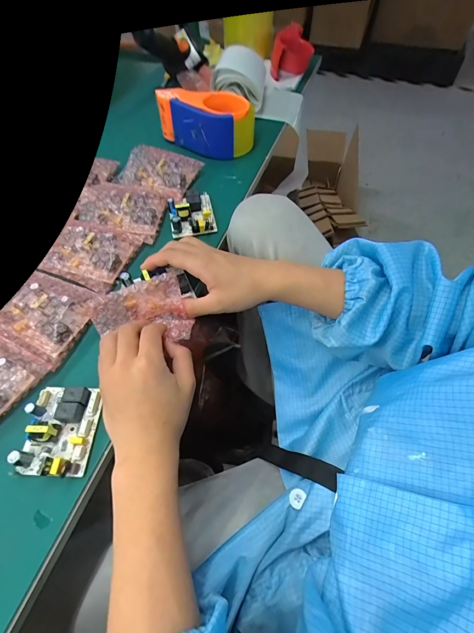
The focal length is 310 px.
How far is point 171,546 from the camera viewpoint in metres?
0.226

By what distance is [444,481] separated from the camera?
0.796 feet

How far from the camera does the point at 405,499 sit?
0.802 feet

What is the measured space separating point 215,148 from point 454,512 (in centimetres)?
54.6

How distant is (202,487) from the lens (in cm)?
38.8

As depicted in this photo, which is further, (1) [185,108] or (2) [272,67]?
(2) [272,67]

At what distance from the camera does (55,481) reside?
0.906ft

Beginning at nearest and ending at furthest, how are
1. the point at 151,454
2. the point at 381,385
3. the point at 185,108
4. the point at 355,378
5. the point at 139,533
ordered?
the point at 139,533 < the point at 151,454 < the point at 381,385 < the point at 355,378 < the point at 185,108

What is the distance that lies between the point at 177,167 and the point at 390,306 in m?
0.371

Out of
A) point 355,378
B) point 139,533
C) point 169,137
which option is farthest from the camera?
point 169,137

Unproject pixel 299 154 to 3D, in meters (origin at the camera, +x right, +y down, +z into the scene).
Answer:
(0.146, -0.377, 0.720)

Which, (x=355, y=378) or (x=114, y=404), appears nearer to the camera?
(x=114, y=404)

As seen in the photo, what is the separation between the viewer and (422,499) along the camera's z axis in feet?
0.782

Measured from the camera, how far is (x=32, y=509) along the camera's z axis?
0.268 m

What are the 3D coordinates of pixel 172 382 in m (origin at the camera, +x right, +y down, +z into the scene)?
(-0.059, 0.061, 0.285)

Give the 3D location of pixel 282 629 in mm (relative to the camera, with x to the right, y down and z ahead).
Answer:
(45, 311, 308)

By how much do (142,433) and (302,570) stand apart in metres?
0.227

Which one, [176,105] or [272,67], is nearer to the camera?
[176,105]

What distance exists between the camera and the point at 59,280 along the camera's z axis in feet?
1.219

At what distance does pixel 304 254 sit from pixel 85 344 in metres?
0.279

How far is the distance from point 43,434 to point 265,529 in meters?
0.249

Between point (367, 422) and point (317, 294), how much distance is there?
0.138 m

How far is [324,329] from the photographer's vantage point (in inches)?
14.10
